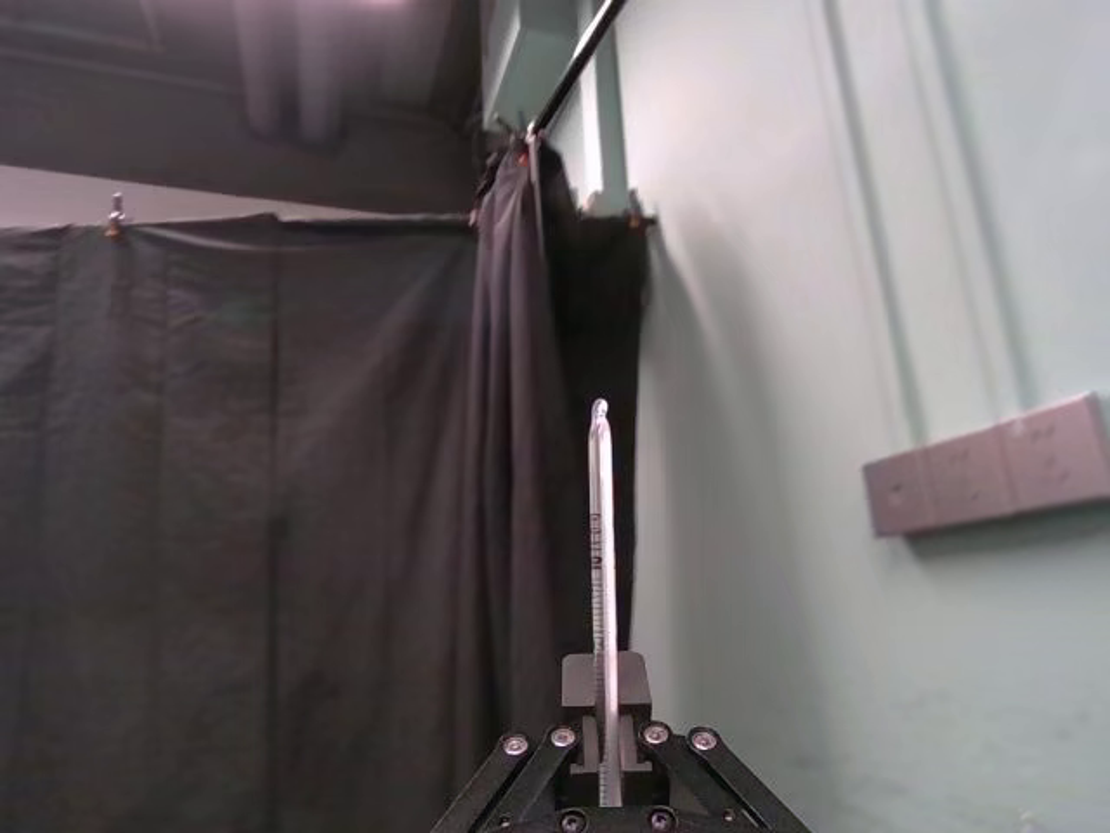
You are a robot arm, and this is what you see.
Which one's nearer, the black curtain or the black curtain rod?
black curtain rod
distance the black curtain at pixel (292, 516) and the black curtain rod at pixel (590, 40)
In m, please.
0.880
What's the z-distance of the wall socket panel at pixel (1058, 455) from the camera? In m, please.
0.586
